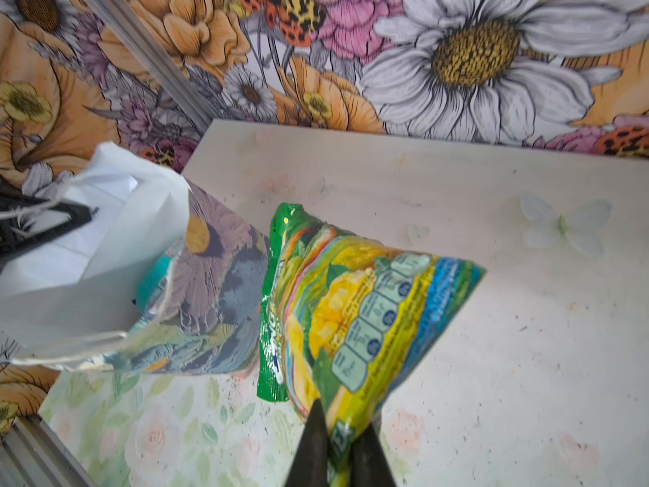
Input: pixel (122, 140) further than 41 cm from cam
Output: Yes
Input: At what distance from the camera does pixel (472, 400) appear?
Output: Around 31 cm
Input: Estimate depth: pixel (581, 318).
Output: Around 30 cm
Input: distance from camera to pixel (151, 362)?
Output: Around 23 cm
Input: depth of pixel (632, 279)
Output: Around 30 cm
